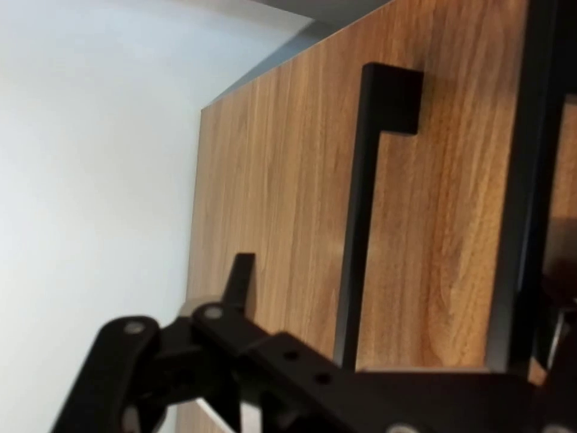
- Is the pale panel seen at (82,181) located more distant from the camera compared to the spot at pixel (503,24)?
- Yes
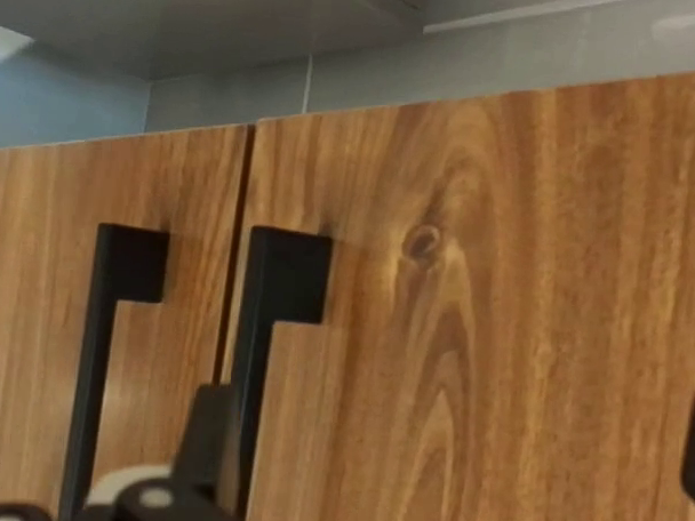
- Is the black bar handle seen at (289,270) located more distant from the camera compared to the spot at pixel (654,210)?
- Yes
